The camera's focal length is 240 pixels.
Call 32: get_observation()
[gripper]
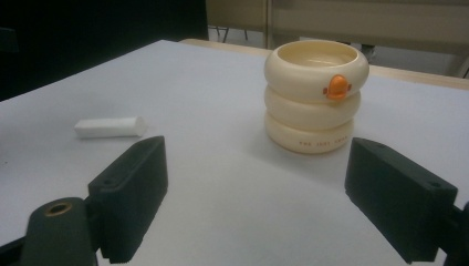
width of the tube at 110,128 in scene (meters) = 0.025
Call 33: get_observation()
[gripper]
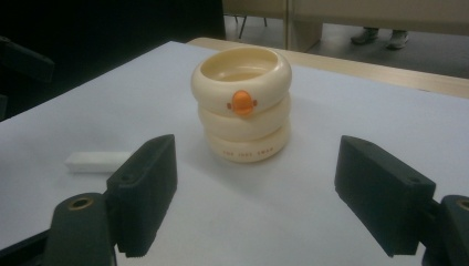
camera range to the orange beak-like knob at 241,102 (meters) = 0.210
